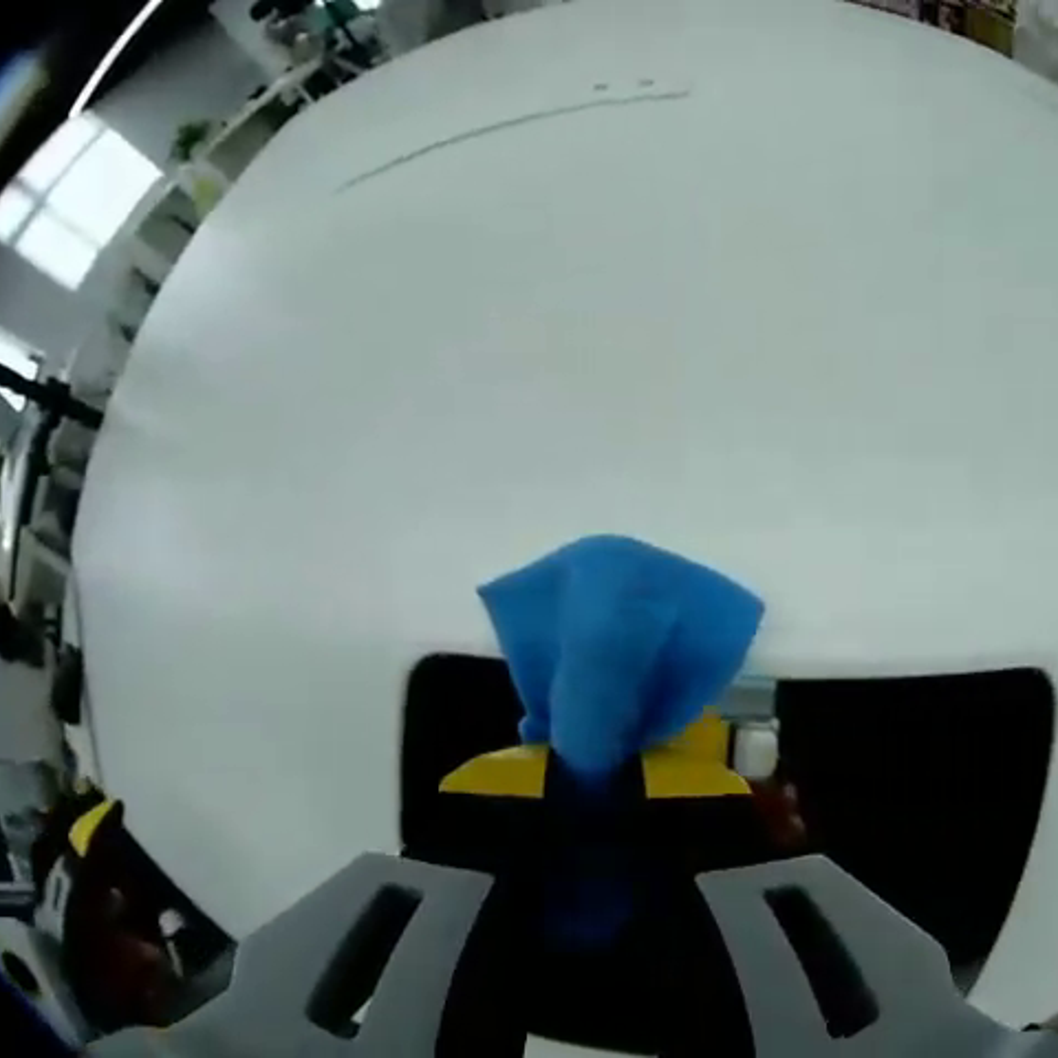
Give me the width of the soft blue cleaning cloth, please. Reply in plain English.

My estimate is 0.061 metres.

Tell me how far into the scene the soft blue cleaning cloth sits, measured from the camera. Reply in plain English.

Maybe 0.101 metres.

